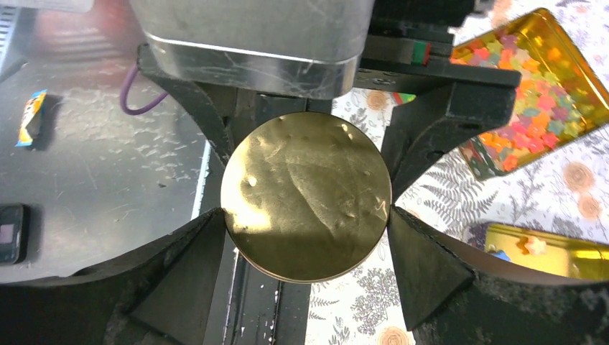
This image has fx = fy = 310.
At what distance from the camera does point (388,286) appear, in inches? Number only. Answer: 15
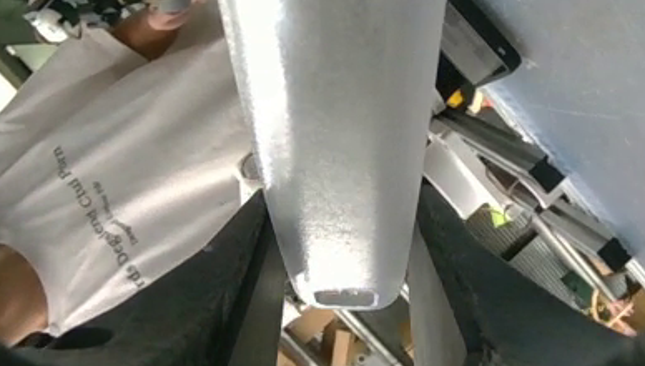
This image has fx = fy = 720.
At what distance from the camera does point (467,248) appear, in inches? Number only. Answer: 4
